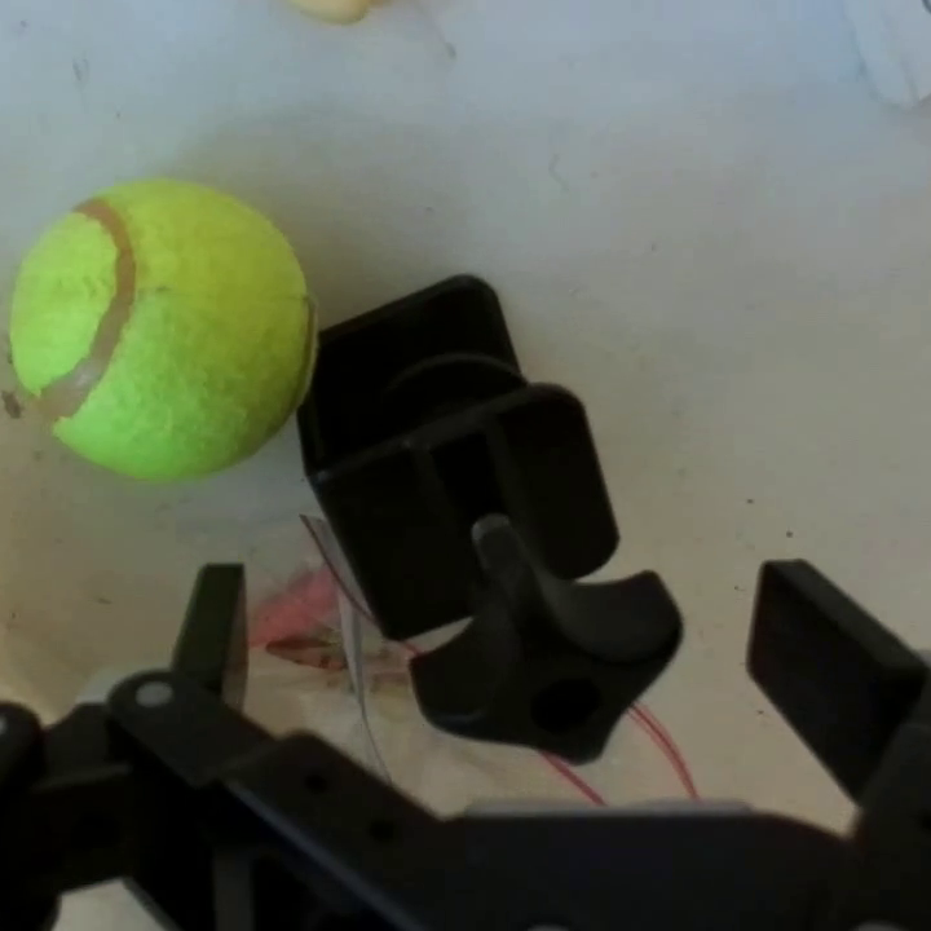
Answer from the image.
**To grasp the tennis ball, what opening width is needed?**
5.8 cm.

